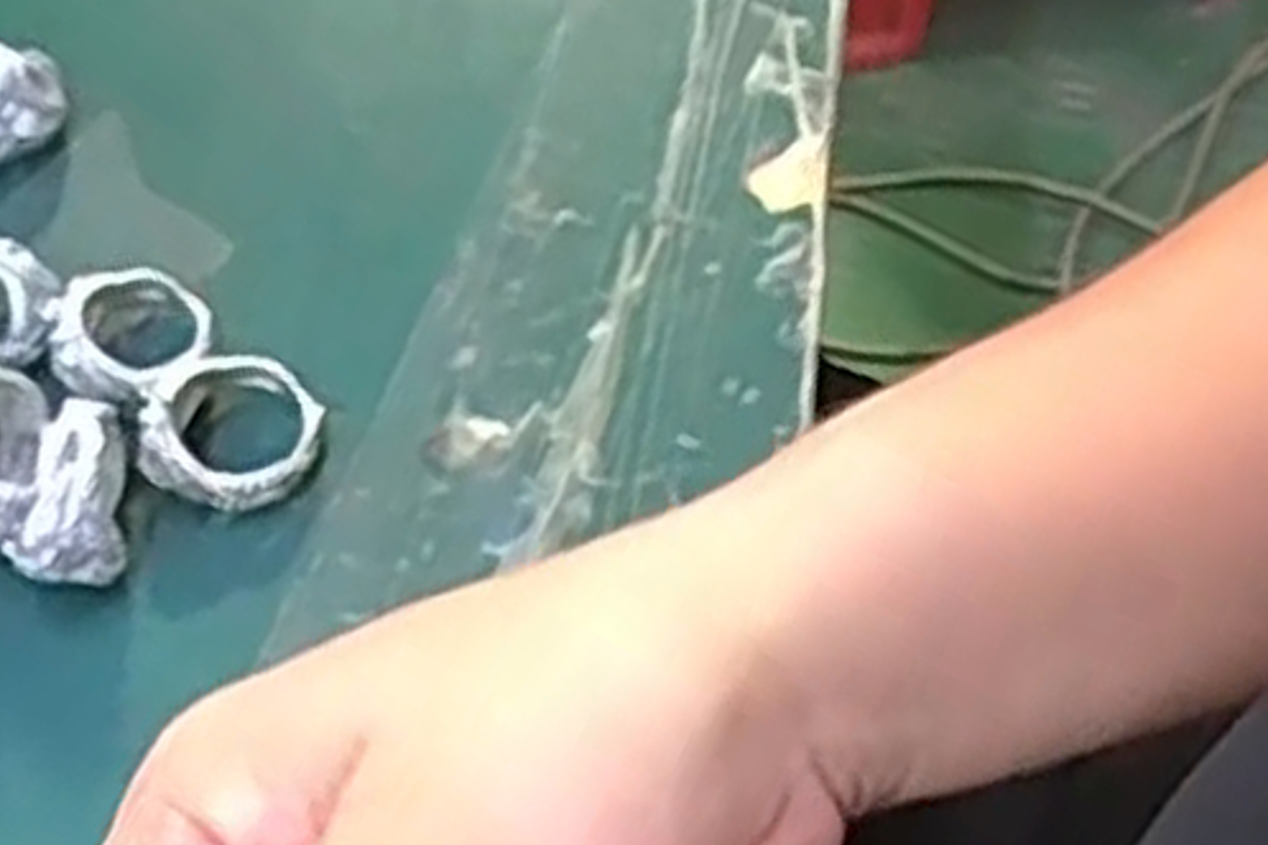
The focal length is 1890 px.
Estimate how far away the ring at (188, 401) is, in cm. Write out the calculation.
Edge pixels: (135, 433), (325, 433)
Real size ≈ 3.4 cm
Size in pixels = 325 - 135 = 190 px
Depth = focal length · real size / size in pixels = 1890 · 3.4 / 190 = 33.8 cm
